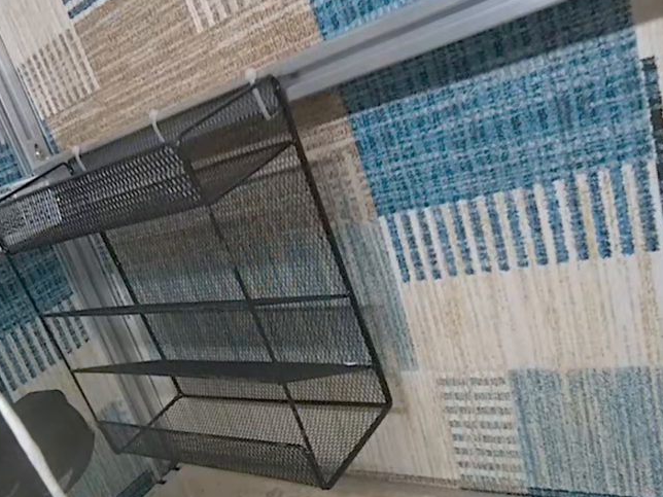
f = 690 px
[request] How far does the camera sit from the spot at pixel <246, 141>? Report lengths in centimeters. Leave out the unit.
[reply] 63
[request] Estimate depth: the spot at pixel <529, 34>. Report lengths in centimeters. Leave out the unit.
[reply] 53
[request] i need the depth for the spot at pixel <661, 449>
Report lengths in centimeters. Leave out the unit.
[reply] 57
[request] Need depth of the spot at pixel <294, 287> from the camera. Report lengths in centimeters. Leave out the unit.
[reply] 70
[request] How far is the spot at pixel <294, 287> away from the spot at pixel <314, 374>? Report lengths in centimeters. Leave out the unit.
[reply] 8
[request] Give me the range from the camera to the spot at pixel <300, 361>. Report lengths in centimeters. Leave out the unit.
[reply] 72
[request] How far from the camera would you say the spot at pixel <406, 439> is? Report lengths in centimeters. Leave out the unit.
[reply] 71
